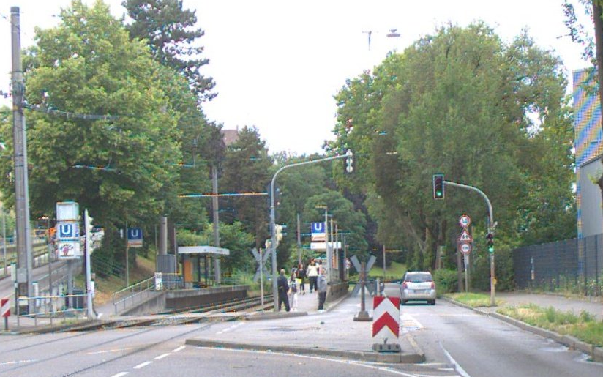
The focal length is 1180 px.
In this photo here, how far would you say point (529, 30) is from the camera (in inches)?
2977

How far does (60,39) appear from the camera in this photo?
6040 cm

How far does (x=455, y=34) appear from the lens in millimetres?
75562

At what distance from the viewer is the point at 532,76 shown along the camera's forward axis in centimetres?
7311

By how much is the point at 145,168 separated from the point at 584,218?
84.7 ft

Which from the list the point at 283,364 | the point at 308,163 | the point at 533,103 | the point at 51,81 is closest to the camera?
the point at 283,364

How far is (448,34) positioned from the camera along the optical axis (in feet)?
247

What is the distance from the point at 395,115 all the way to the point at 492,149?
10822 millimetres

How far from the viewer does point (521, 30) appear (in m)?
76.9

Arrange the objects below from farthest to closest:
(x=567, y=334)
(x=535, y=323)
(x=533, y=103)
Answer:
(x=533, y=103), (x=535, y=323), (x=567, y=334)

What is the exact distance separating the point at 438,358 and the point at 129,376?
21.6 ft

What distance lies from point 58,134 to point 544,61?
109ft

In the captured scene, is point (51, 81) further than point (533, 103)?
No

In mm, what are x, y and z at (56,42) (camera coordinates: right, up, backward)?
(-12074, 6840, -60290)

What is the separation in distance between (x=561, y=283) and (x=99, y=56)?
25232 millimetres

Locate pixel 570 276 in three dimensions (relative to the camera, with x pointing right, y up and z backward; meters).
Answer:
(12.53, -3.86, -54.20)

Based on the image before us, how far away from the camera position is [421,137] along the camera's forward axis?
68192 millimetres

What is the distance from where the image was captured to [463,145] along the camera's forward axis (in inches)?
2597

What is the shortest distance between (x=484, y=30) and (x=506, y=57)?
3303 millimetres

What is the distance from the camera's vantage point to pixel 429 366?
783 inches

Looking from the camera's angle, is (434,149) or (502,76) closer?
(434,149)

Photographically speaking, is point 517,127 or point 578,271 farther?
point 517,127

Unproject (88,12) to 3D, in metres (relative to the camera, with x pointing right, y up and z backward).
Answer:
(-10.64, 8.39, -61.27)
